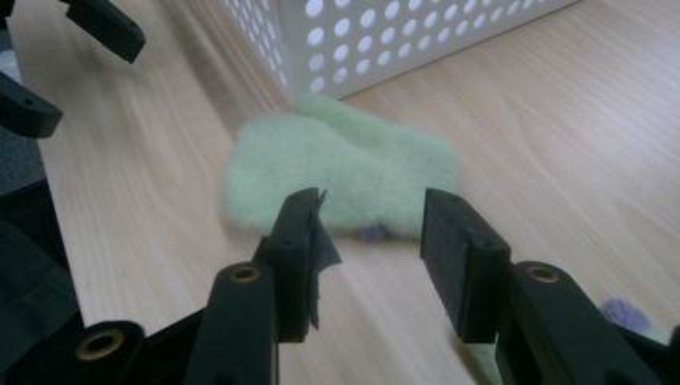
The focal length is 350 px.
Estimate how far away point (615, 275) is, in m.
0.165
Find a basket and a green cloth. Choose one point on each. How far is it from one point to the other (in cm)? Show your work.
Basket: at (334, 45), depth ≈ 17.8 cm
Green cloth: at (326, 148), depth ≈ 18.1 cm
Difference in the image plane ≈ 5.2 cm
Depth difference = 18.1 - 17.8 = 0.3 cm
Straight-line distance = √(difference in the image plane² + depth difference²) = √(5.2² + 0.3²) = 5.2 cm
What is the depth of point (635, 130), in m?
0.209
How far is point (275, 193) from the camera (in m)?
0.175
